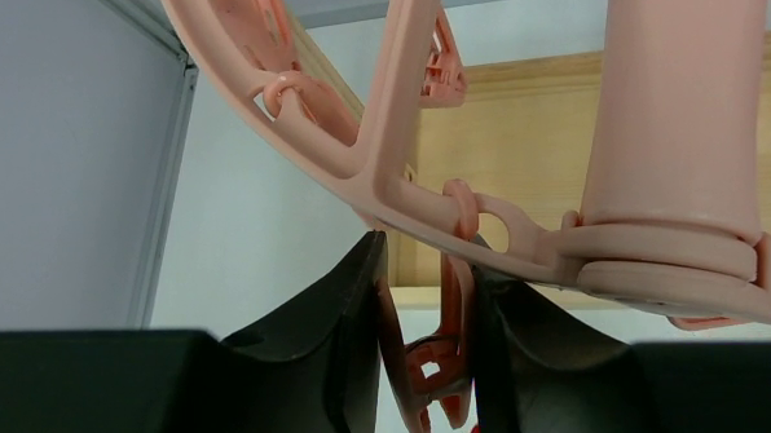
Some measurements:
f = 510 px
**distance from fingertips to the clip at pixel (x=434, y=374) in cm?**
approx. 4.0 centimetres

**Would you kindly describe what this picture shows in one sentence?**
A gripper is holding a plastic frame with clip-like parts close to the camera, with a shallow wooden tray or box on a pale surface behind it.

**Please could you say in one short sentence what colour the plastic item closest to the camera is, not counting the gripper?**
It is pale pink.

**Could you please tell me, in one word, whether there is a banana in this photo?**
No

